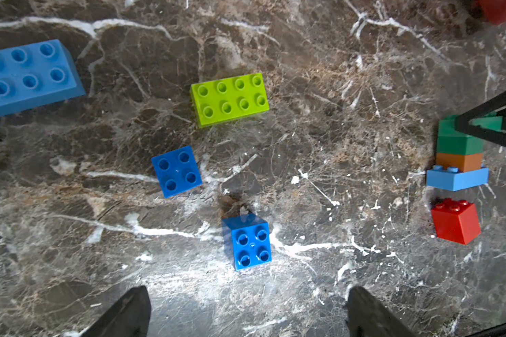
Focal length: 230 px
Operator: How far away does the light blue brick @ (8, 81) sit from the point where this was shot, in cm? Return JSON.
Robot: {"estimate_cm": 14.9}
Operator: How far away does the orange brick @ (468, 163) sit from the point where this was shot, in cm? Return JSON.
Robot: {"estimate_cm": 27.7}
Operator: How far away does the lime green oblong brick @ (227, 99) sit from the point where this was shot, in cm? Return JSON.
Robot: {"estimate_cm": 19.5}
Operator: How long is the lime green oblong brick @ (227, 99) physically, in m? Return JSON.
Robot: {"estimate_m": 0.064}
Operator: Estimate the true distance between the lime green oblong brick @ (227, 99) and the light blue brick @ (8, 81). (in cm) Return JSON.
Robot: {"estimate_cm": 14.6}
